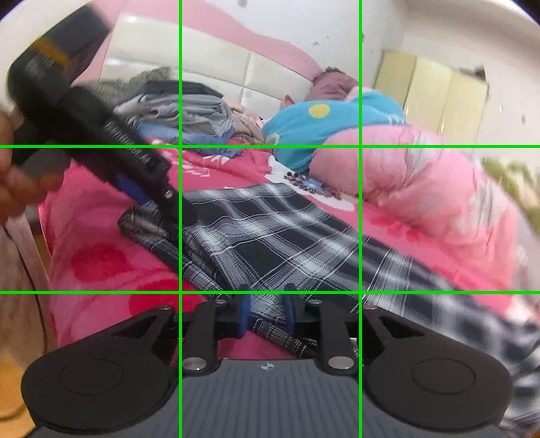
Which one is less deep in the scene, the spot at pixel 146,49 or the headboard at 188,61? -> spot at pixel 146,49
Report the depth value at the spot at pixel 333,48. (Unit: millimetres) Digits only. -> 1396
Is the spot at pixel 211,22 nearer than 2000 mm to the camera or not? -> yep
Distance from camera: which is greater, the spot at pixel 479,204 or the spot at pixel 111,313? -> spot at pixel 479,204
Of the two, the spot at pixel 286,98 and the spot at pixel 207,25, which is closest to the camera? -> spot at pixel 207,25
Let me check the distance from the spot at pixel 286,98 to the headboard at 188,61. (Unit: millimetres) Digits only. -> 586
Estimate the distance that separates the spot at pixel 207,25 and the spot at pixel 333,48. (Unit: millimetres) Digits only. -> 1045
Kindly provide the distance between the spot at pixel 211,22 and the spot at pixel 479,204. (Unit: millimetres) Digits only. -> 1144
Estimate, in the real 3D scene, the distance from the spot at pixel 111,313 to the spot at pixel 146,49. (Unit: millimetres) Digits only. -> 955
